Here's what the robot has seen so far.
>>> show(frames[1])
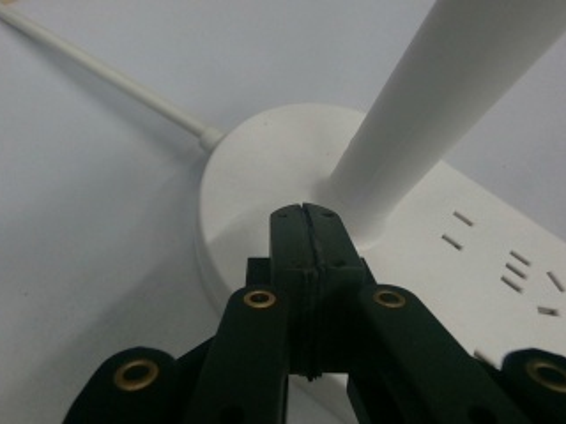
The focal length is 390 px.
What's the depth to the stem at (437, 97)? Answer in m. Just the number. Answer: 0.079
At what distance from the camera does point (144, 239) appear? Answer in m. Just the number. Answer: 0.143
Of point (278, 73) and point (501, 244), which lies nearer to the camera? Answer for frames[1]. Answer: point (501, 244)
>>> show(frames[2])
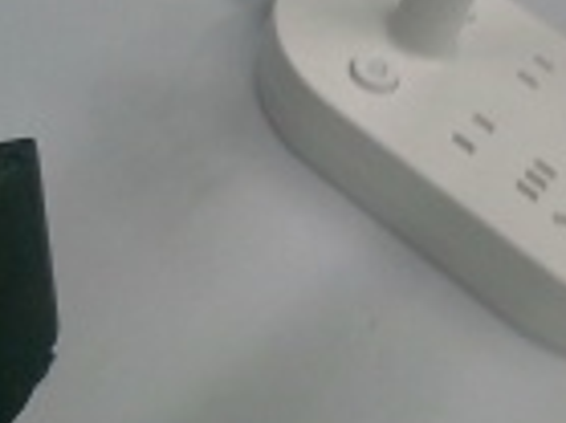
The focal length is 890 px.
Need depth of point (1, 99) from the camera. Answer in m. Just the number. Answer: 0.282
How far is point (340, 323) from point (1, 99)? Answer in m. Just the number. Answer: 0.124
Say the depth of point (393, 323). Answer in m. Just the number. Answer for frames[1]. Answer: 0.066
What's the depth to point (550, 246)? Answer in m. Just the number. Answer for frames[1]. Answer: 0.148
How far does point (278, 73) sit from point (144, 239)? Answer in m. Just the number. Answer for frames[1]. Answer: 0.116
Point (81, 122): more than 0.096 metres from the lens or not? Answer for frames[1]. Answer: Yep
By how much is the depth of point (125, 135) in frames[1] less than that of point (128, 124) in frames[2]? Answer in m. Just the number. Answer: 0.123
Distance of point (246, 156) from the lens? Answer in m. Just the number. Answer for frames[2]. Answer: 0.288
